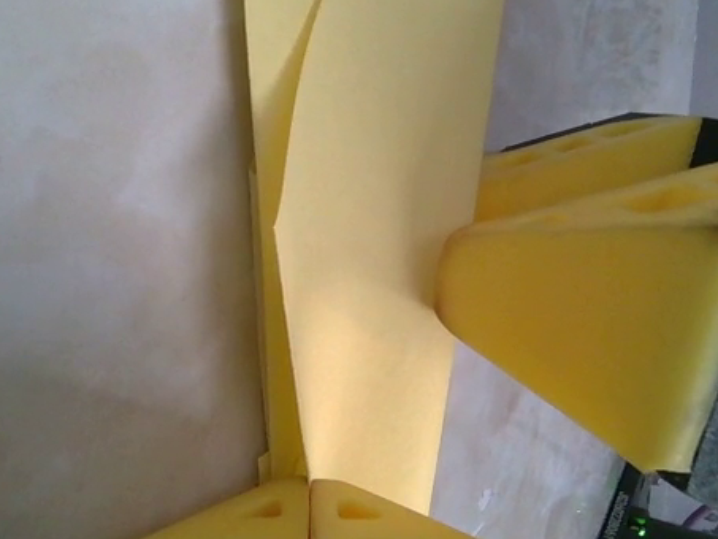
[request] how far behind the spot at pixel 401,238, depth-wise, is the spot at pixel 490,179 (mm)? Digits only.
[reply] 23
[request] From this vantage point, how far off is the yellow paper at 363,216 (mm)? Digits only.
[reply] 95
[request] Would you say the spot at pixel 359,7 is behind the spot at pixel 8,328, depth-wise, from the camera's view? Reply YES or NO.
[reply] YES.
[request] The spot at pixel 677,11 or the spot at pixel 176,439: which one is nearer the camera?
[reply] spot at pixel 176,439
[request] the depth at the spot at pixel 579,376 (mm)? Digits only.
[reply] 85
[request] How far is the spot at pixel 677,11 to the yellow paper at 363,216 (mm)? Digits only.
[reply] 384
